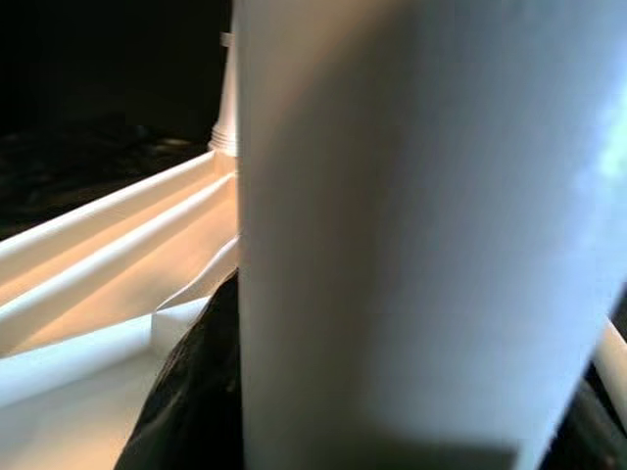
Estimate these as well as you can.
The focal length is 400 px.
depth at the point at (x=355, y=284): 53 mm
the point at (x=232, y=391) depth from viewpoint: 61 mm
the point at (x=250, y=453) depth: 63 mm
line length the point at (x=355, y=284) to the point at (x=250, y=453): 34 mm
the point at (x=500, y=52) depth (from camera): 42 mm
